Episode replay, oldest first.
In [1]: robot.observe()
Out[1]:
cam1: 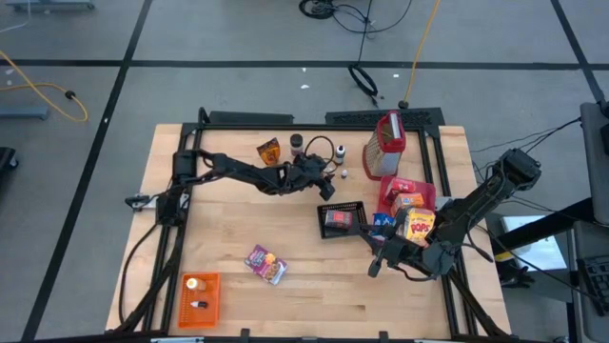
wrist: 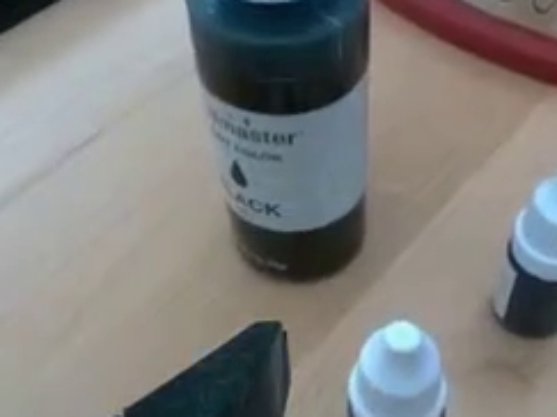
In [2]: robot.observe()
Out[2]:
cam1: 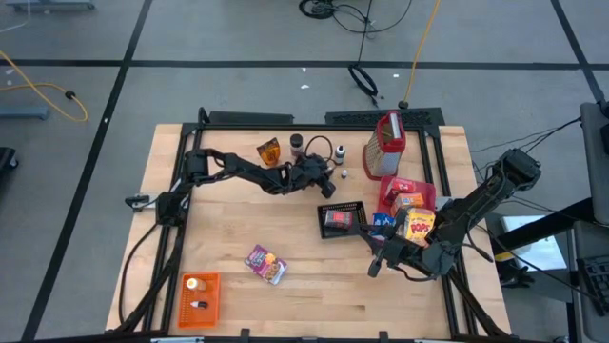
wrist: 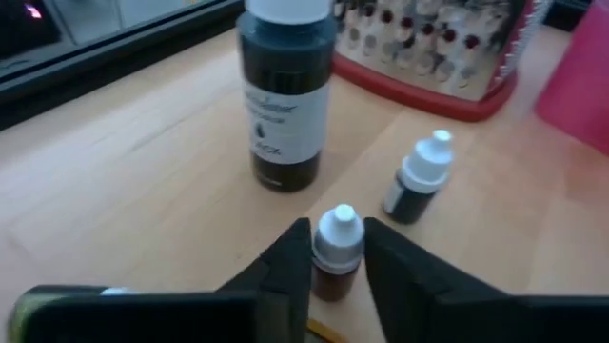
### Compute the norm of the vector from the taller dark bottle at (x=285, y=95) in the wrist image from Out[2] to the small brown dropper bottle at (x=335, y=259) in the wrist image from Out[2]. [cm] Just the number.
5.8

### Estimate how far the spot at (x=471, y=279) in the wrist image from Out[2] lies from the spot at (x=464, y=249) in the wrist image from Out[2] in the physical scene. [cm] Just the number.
8.3

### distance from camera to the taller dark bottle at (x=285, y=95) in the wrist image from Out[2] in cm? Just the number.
10.7

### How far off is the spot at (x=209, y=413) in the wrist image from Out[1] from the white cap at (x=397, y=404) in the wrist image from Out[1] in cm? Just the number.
5.7

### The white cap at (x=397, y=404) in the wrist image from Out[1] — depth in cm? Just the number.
12.5

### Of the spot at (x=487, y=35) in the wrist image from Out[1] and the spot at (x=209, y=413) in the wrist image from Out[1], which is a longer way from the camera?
spot at (x=487, y=35) in the wrist image from Out[1]

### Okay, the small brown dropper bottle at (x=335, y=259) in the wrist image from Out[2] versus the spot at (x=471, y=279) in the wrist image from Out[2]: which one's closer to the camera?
spot at (x=471, y=279) in the wrist image from Out[2]

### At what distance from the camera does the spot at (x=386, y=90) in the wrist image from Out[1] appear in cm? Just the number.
22.9

